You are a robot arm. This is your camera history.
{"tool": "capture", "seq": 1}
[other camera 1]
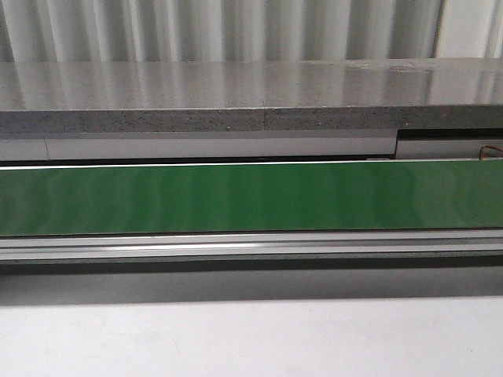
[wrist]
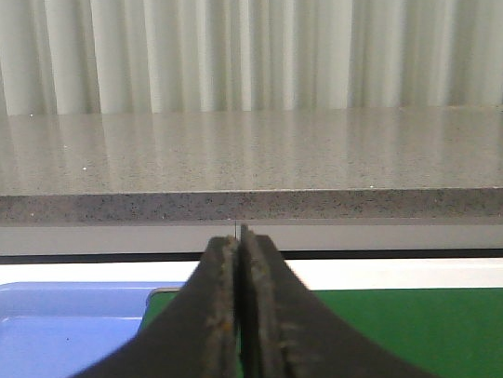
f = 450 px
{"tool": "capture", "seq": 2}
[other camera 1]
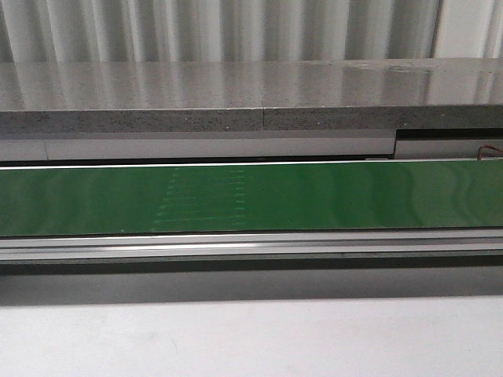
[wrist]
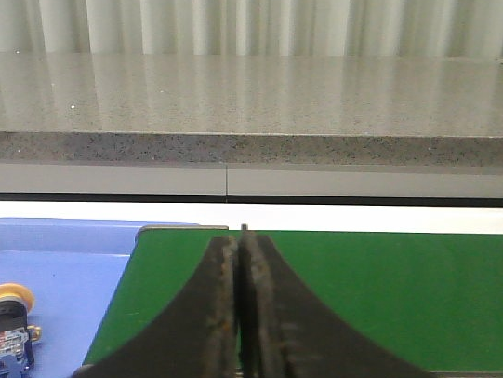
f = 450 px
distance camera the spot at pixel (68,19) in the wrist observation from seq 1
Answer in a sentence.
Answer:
It's roughly 103.8 centimetres from the lens.
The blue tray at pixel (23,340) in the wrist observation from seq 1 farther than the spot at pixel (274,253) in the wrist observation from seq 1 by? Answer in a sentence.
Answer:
The blue tray at pixel (23,340) in the wrist observation from seq 1 is farther by 34.3 centimetres.
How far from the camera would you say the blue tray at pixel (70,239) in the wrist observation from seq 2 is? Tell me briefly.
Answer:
Somewhere near 47.9 centimetres.
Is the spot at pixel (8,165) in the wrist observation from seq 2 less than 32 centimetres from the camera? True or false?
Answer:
false
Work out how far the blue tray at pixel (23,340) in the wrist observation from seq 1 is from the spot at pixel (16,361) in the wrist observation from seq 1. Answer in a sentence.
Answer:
I'd say 3.2 centimetres.
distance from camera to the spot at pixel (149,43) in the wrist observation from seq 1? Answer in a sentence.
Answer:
The camera is 103.3 centimetres from the spot at pixel (149,43) in the wrist observation from seq 1.
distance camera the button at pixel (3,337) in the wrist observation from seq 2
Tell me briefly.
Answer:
33.1 centimetres.
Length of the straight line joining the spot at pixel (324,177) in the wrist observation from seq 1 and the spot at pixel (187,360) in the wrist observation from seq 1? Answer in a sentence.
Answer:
They're about 56.2 centimetres apart.
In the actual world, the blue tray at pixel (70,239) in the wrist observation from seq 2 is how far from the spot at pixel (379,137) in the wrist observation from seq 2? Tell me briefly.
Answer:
37.2 centimetres
